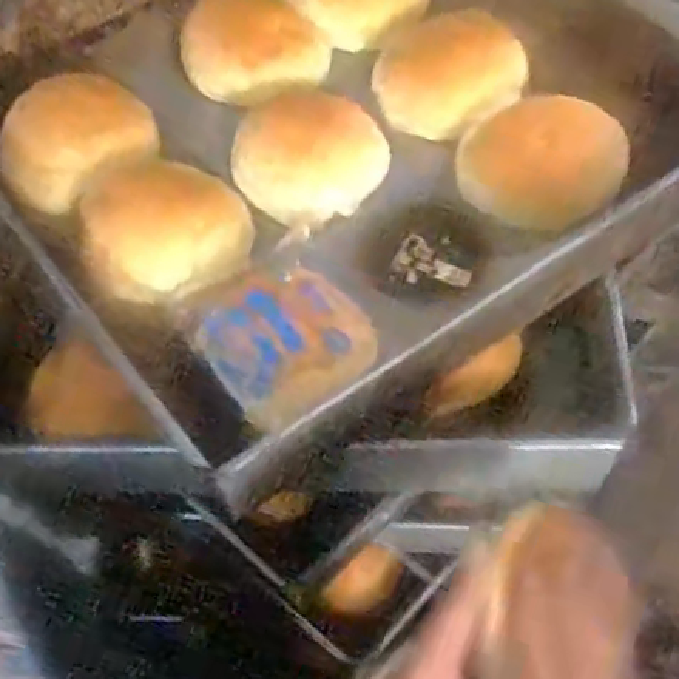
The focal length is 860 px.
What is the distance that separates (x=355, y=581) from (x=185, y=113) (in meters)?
0.374

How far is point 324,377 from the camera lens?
17.94 inches

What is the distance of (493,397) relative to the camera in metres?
0.578

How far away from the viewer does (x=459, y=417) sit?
56.7cm

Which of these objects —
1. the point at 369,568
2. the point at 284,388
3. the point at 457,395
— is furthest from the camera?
the point at 369,568

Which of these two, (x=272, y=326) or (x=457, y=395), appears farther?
(x=457, y=395)

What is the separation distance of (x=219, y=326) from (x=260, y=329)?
0.099 ft

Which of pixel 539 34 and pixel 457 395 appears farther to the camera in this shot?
pixel 539 34

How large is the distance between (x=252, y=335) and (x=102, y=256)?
114 mm

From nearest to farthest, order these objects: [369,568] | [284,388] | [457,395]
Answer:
[284,388], [457,395], [369,568]

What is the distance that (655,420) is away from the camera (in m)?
1.025

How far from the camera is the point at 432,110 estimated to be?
60.7cm

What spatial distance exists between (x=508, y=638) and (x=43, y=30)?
0.551 metres

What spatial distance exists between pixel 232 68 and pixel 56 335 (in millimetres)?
218

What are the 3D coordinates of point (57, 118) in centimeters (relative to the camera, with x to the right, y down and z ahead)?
(-17.8, -13.7, 57.9)

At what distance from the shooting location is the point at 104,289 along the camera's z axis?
52.9cm

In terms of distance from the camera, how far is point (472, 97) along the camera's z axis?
1.991 ft

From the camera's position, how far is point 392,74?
619mm

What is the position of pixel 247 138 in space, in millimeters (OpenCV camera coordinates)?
(-59, -126, 585)

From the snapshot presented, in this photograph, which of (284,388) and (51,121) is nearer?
(284,388)

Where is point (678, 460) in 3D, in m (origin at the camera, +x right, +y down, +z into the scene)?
(0.397, 0.144, 0.993)

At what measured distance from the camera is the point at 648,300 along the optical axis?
43.40 inches

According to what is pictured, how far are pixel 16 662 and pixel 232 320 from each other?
217 mm
